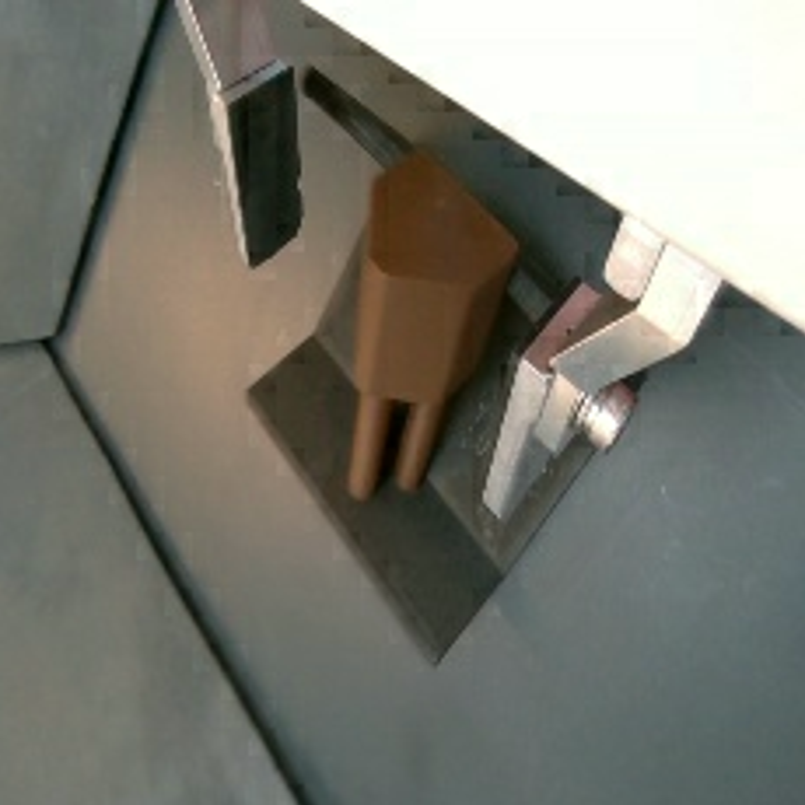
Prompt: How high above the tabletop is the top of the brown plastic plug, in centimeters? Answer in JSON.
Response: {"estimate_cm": 9.3}

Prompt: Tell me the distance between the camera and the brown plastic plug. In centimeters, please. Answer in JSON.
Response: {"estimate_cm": 14.3}

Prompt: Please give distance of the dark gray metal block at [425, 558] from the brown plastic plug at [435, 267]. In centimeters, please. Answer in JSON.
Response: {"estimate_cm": 10.4}

